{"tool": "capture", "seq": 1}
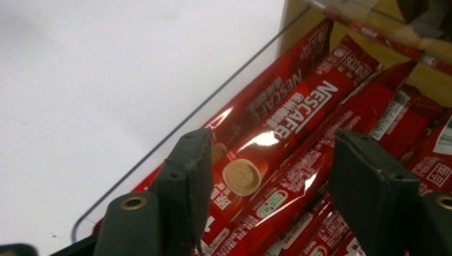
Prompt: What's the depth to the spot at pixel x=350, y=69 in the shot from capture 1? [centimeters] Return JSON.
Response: {"answer_cm": 14.1}

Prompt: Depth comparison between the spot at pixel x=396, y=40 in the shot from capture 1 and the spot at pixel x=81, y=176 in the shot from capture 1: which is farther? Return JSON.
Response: {"answer": "spot at pixel x=81, y=176 in the shot from capture 1"}

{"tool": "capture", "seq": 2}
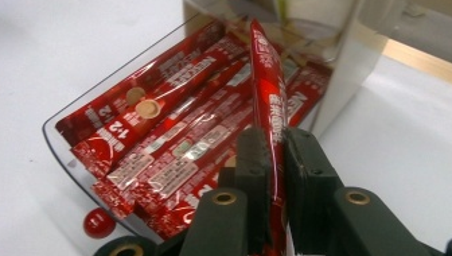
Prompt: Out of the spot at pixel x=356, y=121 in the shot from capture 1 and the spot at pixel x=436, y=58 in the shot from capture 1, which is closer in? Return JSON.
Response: {"answer": "spot at pixel x=436, y=58 in the shot from capture 1"}

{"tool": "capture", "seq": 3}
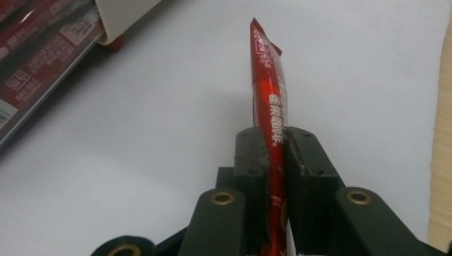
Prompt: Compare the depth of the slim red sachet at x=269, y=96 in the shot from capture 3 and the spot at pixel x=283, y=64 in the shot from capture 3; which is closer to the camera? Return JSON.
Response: {"answer": "slim red sachet at x=269, y=96 in the shot from capture 3"}

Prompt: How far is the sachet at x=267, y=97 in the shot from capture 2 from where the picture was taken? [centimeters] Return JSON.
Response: {"answer_cm": 12.1}

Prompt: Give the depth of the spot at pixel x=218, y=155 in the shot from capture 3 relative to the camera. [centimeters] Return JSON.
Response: {"answer_cm": 15.6}

